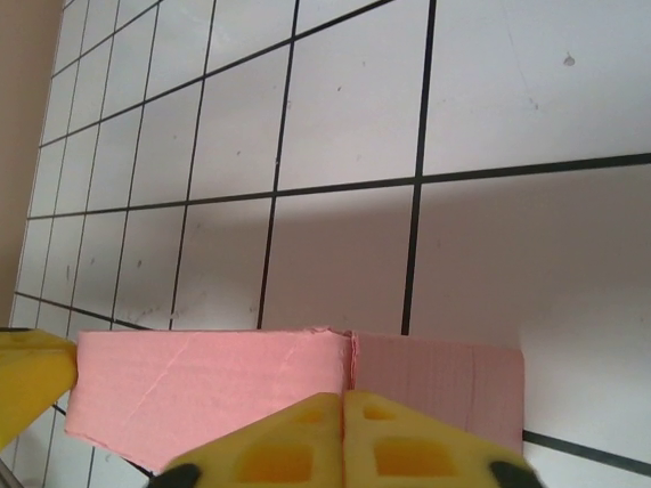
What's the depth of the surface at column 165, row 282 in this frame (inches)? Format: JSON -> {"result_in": 13.6}
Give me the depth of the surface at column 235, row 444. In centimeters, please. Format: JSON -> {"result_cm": 7.0}
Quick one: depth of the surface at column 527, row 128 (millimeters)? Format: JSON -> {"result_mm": 178}
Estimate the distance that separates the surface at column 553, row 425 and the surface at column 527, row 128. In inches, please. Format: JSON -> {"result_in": 4.4}
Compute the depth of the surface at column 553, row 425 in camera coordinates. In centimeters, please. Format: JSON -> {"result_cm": 15.5}
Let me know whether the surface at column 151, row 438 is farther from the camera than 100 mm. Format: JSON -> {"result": true}
